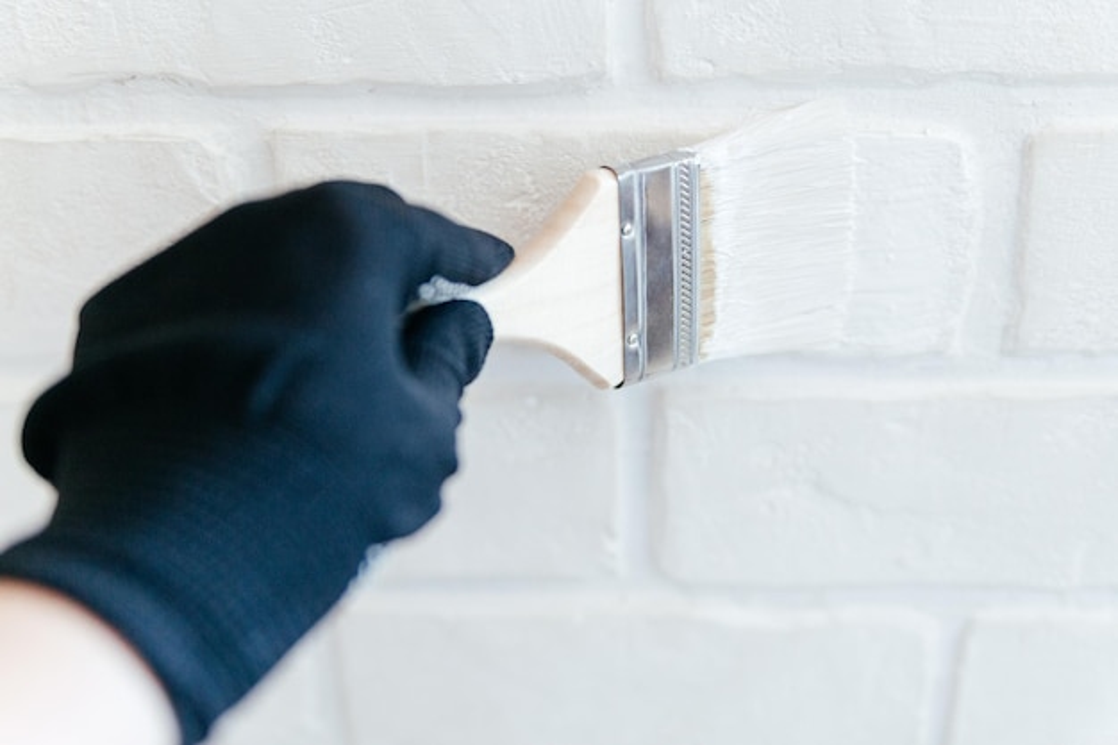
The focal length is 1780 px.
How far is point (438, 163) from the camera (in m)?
0.554
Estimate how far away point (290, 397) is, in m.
0.434
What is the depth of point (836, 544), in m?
0.608
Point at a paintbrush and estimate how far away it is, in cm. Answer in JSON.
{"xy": [690, 256], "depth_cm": 53.8}
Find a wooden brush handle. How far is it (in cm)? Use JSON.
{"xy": [568, 284], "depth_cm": 51.6}
